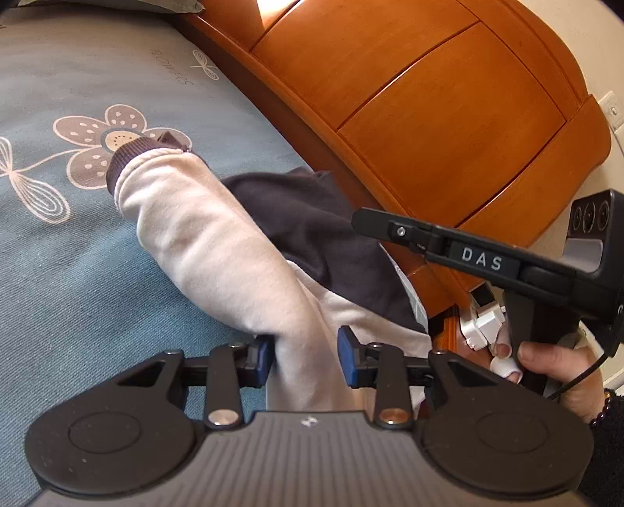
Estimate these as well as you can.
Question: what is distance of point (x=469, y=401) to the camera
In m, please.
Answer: 0.060 metres

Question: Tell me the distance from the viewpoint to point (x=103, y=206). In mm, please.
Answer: 183 millimetres

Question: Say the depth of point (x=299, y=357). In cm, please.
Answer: 11.4 centimetres

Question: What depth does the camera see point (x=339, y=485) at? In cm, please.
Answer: 4.1 centimetres

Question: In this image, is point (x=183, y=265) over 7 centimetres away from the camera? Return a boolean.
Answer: true

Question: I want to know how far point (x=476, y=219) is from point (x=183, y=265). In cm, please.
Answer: 46.7 centimetres

